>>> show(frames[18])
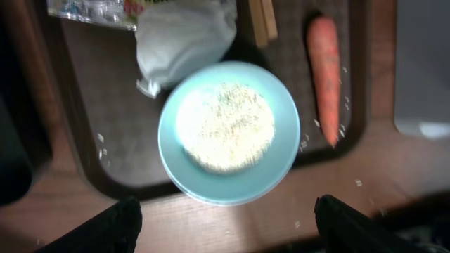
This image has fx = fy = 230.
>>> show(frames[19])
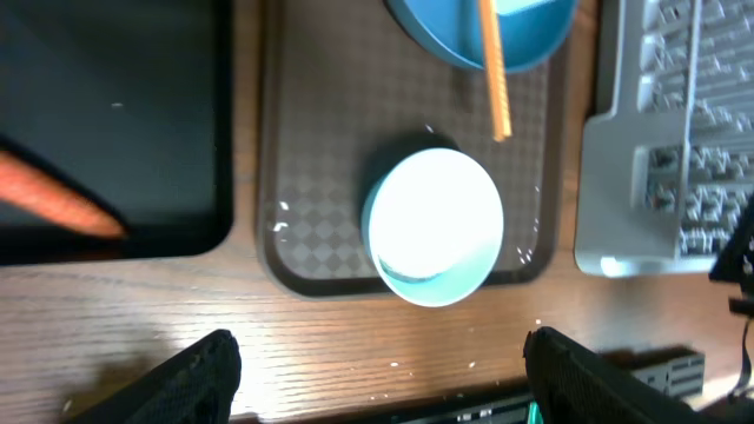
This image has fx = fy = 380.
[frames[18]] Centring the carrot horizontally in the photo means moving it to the left.
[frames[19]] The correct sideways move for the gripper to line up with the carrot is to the left.
